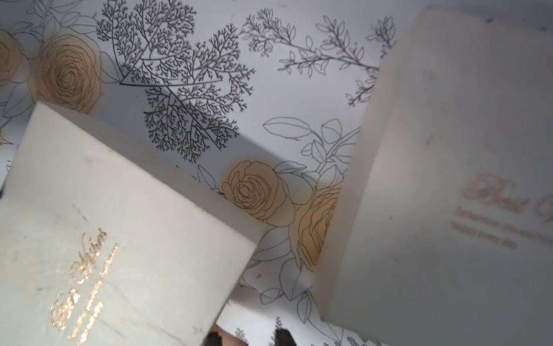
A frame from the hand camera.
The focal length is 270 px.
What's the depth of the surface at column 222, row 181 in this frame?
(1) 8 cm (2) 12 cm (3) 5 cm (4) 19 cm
(2) 12 cm
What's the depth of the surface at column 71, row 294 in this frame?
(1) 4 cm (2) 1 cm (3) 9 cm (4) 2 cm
(3) 9 cm
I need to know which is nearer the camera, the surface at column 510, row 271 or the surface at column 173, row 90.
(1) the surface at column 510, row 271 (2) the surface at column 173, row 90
(1) the surface at column 510, row 271
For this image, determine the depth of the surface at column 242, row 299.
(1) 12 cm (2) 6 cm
(1) 12 cm
